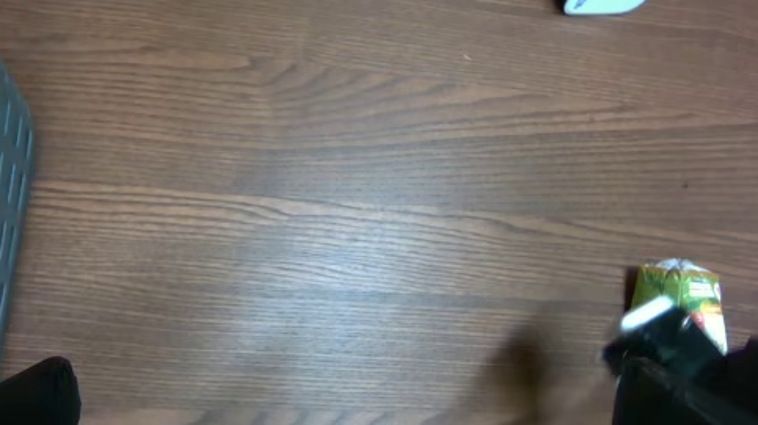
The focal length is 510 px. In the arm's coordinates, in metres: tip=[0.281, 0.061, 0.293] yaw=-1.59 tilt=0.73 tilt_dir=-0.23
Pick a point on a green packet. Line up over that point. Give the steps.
Green packet: pixel (672, 278)
Where the gripper would land: (261, 348)
Error right in the picture ≈ 0.340 m
Error up in the picture ≈ 0.059 m
Picture right, in the arm's axes = (cos(yaw), sin(yaw)) = (cos(-1.59), sin(-1.59)) = (-0.019, -1.000)
Picture up, in the arm's axes = (-sin(yaw), cos(yaw)) = (1.000, -0.019)
Move = error right × picture right + error up × picture up = 0.340 × (-0.019, -1.000) + 0.059 × (1.000, -0.019) = (0.053, -0.341) m
Target = tip + move = (0.281, 0.061) + (0.053, -0.341) = (0.334, -0.280) m
Distance to move = √(0.053² + (-0.341)²) = 0.345 m
Already lined up (within 0.02 m)? 0.345 ≥ 0.02, so no
